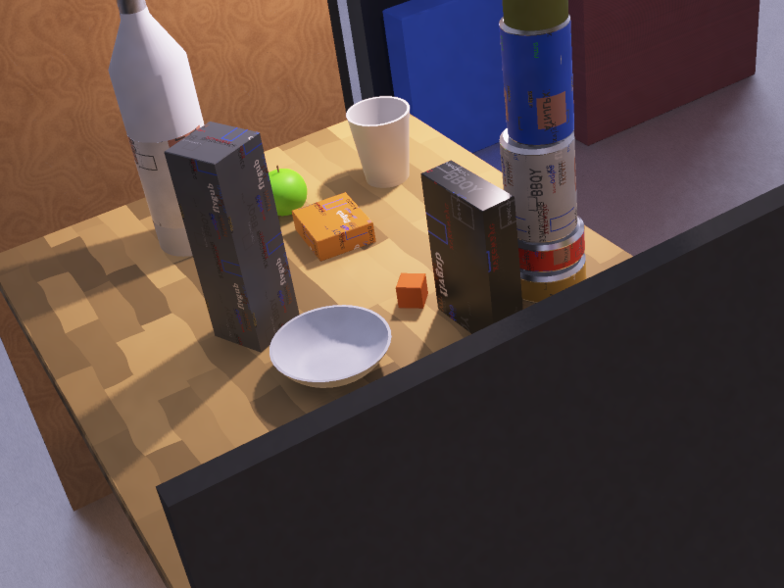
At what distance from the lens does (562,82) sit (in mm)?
1055

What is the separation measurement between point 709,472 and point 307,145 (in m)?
0.82

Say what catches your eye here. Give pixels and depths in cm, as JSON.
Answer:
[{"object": "can", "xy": [541, 188], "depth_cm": 111.1}, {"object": "bowl", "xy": [330, 345], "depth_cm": 116.9}]

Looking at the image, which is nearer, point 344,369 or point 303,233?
point 344,369

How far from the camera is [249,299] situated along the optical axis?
1.14 meters

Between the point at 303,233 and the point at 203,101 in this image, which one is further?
the point at 203,101

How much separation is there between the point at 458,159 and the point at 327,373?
1.456 feet

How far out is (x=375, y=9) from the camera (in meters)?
2.56

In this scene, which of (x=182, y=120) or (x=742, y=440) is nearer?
(x=742, y=440)

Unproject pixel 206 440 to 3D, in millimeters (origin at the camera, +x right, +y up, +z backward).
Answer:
(-178, -141, -1080)

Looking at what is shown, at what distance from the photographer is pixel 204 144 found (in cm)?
108.4

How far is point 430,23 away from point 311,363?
1.51 meters

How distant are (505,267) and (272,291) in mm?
249

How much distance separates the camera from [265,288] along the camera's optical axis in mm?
1158

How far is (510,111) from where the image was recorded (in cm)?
108.5

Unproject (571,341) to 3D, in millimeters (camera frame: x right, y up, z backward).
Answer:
(118, -31, -735)

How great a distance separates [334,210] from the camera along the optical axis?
134.3 cm

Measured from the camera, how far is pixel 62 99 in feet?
5.14
